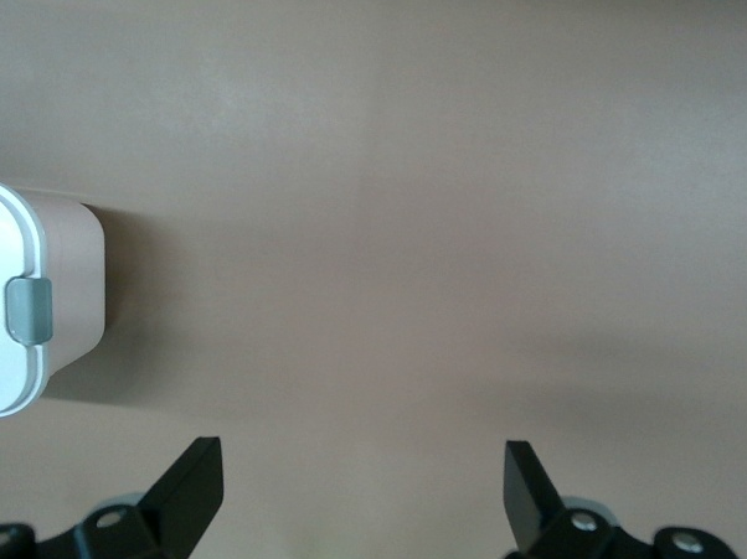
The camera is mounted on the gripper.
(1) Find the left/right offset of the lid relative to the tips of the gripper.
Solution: 33.4 centimeters left
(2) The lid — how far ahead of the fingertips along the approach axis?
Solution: about 28.6 centimeters
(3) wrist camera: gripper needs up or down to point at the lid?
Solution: up
